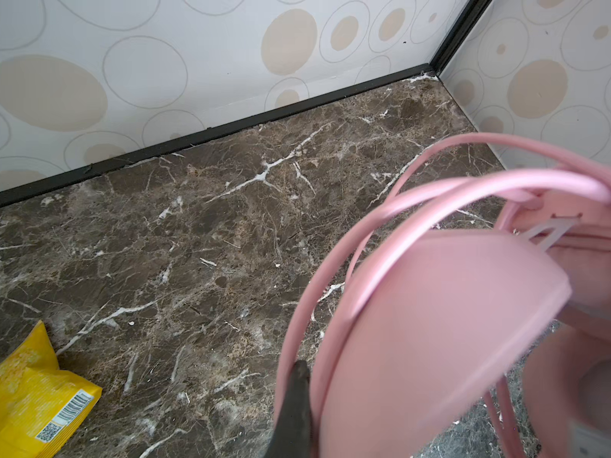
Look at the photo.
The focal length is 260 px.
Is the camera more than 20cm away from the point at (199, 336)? yes
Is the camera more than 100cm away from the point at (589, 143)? no
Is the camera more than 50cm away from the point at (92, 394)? no
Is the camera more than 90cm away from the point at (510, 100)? no
